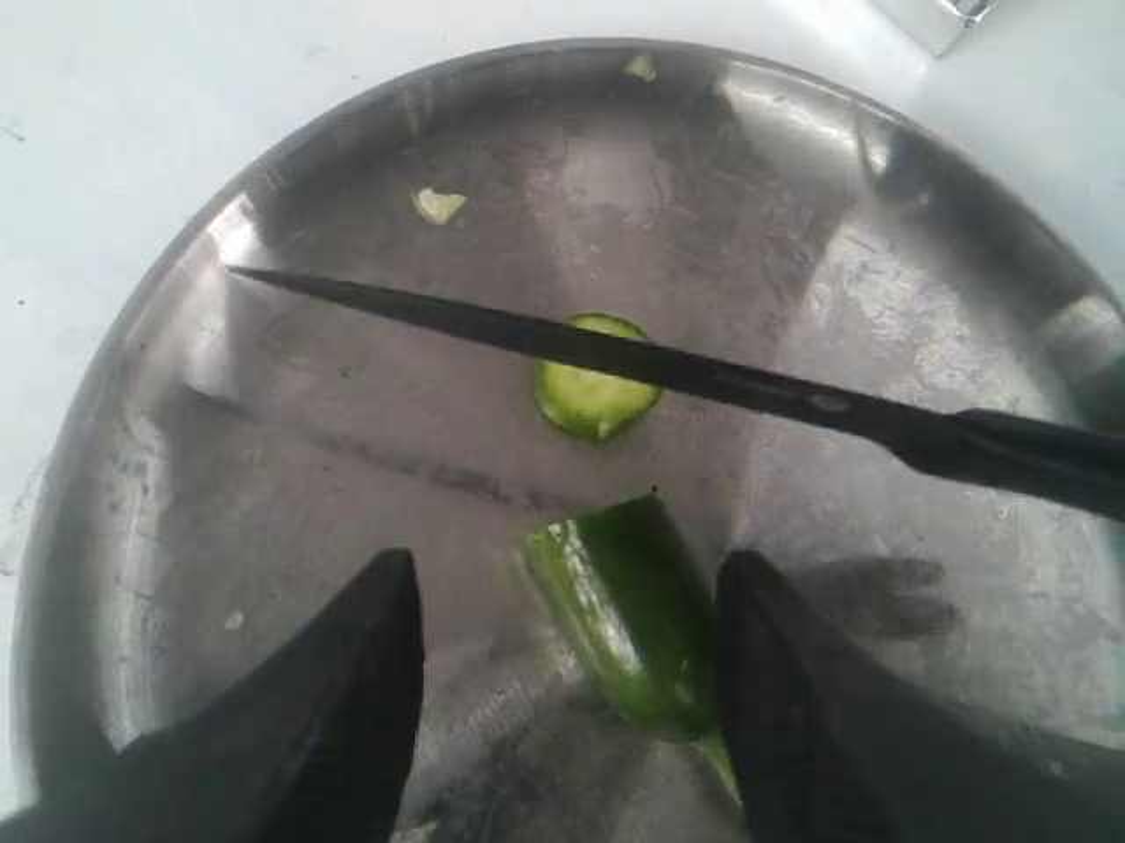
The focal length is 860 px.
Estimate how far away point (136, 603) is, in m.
0.159
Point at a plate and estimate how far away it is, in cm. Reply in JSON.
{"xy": [176, 457], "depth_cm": 16.8}
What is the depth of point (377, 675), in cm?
10.7
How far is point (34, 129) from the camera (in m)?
0.189
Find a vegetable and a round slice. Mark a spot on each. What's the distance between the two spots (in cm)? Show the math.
Vegetable: pixel (633, 606), depth: about 15.2 cm
Round slice: pixel (595, 380), depth: about 18.4 cm
Offset in the image plane: about 4.0 cm
Depth offset = 18.4 - 15.2 = 3.2 cm
Total distance = sqrt(offset in the image plane^2 + depth offset^2) = sqrt(4.0^2 + 3.2^2) = 5.1 cm
